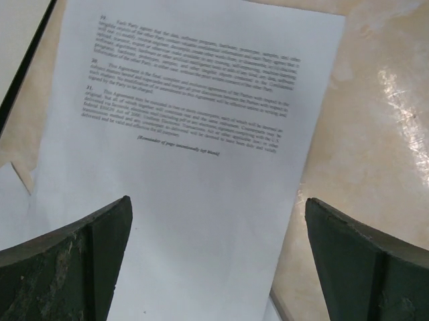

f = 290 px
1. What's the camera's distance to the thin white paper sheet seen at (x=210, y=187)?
269 mm.
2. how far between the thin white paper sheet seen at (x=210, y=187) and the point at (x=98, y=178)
129 mm.
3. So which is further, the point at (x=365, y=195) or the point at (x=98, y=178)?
The point at (x=98, y=178).
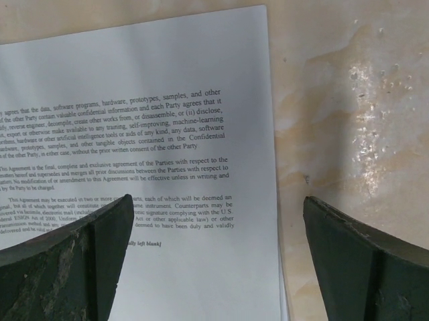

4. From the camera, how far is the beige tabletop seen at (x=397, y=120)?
127 mm.
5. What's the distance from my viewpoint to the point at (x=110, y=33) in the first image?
274 mm.
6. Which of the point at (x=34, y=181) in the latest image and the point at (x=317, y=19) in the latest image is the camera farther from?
The point at (x=34, y=181) in the latest image.
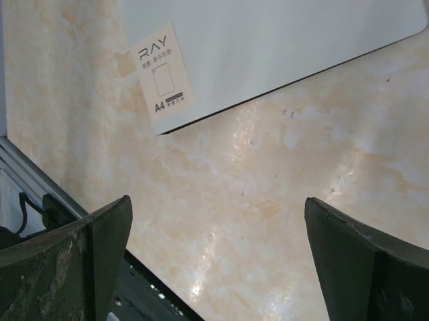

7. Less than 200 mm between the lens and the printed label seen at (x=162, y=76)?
No.
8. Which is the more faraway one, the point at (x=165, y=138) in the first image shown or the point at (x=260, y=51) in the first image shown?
The point at (x=165, y=138) in the first image shown.
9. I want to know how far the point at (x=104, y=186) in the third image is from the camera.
414 mm.
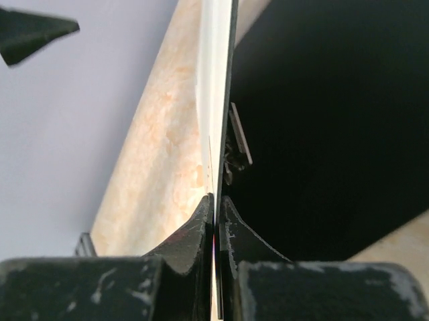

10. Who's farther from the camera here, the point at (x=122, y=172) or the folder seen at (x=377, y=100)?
The point at (x=122, y=172).
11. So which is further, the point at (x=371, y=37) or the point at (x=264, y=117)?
The point at (x=264, y=117).
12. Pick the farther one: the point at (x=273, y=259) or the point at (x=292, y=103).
The point at (x=292, y=103).
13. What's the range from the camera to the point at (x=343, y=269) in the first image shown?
100 mm.
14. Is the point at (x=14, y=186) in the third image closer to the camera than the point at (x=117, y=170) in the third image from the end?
No.
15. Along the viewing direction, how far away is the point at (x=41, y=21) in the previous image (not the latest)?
427 mm.
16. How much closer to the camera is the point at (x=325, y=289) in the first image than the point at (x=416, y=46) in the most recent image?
71 mm.
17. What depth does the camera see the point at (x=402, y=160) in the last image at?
176 mm.
